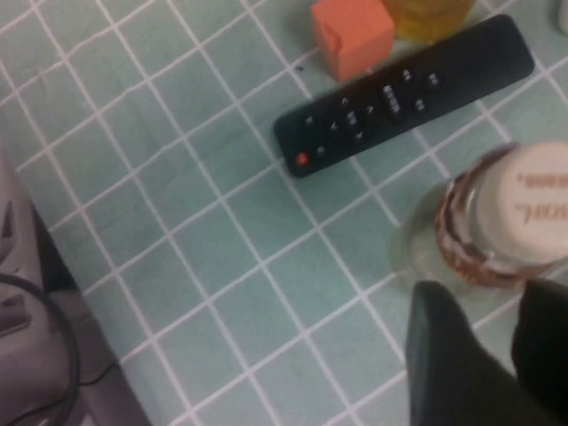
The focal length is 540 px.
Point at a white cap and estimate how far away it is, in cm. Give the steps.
Position in the image: (521, 206)
Edge pixels: (522, 146), (522, 259)
Size in pixels = 259 - 146 = 113 px
Real size: about 3.3 cm
Depth = focal length * real size / size in pixels = 540 * 3.3 / 113 = 15.8 cm
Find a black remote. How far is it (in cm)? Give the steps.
Position in the image: (484, 58)
Edge pixels: (283, 153), (523, 40)
Size in pixels = sqrt((523 - 283)^2 + (153 - 40)^2) = 265 px
Real size: about 16.2 cm
Depth = focal length * real size / size in pixels = 540 * 16.2 / 265 = 33.0 cm
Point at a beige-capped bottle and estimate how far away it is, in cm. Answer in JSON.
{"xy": [490, 228], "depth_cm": 15.9}
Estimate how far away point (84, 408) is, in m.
0.330
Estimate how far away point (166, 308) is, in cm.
33.7
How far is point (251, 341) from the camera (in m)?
0.328
